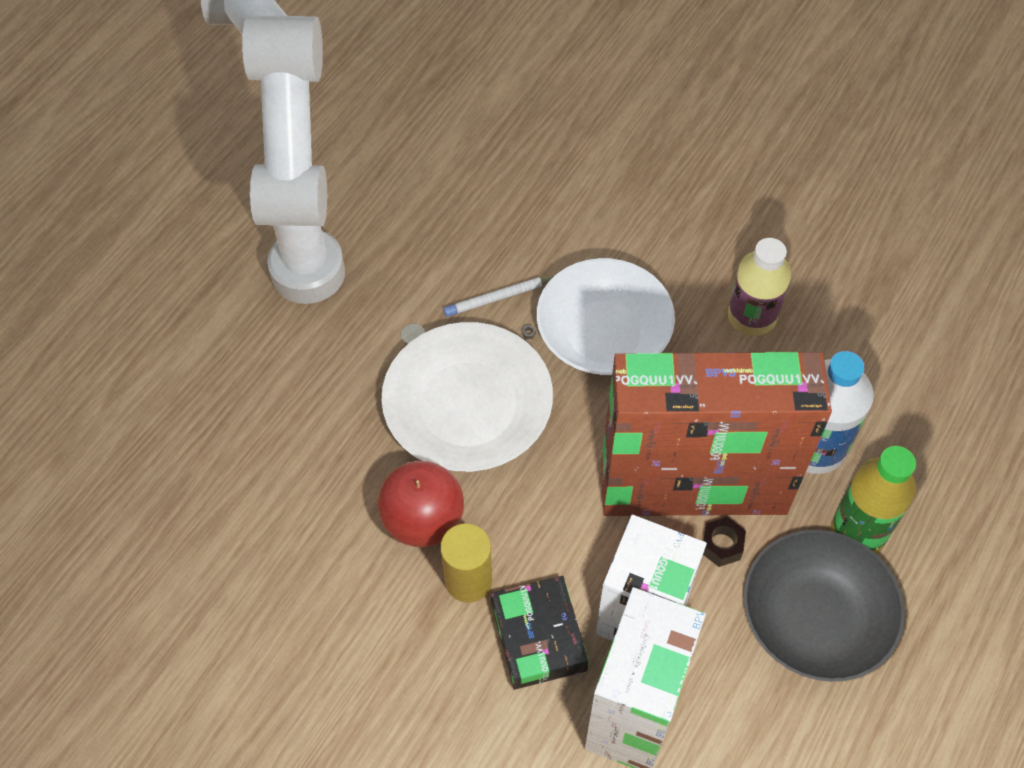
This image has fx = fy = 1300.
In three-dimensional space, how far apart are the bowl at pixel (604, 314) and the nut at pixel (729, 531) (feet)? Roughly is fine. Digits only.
1

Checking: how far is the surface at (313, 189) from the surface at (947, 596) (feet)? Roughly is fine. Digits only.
2

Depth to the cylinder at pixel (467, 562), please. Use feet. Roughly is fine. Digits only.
4

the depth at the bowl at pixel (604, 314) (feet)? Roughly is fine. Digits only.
5

